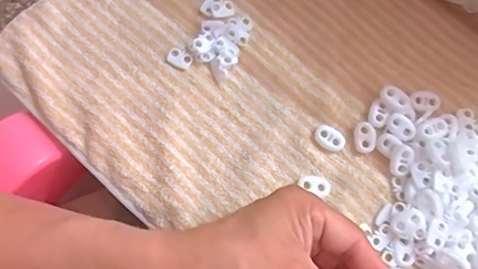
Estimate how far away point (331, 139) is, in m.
0.323
